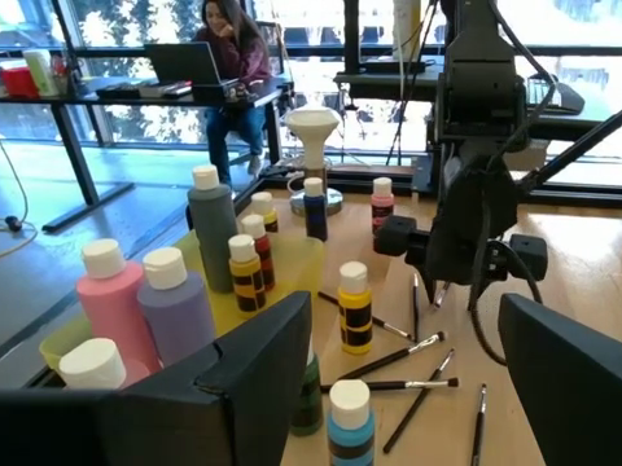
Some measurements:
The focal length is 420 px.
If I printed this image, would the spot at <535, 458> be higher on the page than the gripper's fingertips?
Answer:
No.
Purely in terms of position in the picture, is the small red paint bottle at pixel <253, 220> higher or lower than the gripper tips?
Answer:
In the picture, the small red paint bottle at pixel <253, 220> appears higher than the gripper tips.
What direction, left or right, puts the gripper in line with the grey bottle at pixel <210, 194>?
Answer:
From what I can see, left.
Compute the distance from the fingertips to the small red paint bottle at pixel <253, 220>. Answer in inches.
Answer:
16.8in away.
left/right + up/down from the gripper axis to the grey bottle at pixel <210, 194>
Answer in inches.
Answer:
It's 7.5in to the left and 2.5in down.
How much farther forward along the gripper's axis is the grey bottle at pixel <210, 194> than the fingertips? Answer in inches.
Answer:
Close to 14.8in.
